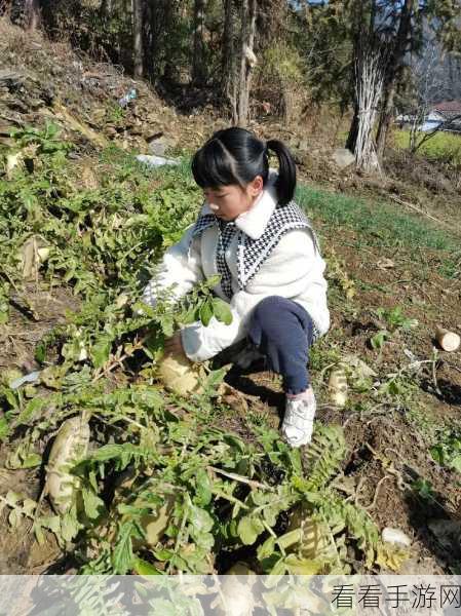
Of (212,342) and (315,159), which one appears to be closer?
(212,342)

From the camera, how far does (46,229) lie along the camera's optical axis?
2.43m

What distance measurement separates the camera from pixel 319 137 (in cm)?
1248

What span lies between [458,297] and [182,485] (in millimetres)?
3082

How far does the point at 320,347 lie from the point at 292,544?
1315 mm

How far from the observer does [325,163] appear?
952 centimetres

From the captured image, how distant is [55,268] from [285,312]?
123 cm

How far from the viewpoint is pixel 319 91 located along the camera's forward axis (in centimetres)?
1333

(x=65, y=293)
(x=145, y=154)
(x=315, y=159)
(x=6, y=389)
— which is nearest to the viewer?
(x=6, y=389)

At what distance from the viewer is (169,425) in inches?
59.7

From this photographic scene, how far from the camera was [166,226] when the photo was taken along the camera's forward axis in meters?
2.53

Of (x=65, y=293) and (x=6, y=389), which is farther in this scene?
(x=65, y=293)

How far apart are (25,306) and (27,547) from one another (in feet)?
3.75

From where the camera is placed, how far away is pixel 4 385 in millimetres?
1786

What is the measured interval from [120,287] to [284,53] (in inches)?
461

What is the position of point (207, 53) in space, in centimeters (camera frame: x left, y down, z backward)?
(53, -592, -1207)

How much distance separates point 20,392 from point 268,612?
3.20 feet

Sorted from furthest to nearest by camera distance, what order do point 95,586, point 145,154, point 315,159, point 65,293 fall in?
point 315,159, point 145,154, point 65,293, point 95,586

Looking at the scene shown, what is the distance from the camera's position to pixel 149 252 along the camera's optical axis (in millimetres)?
2545

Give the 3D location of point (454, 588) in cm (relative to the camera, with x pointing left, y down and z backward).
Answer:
(-66, 83, -154)

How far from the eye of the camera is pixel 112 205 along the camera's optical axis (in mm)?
2766

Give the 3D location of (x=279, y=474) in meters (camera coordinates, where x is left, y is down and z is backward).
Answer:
(-0.16, 0.55, -1.71)

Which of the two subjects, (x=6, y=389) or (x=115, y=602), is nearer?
(x=115, y=602)
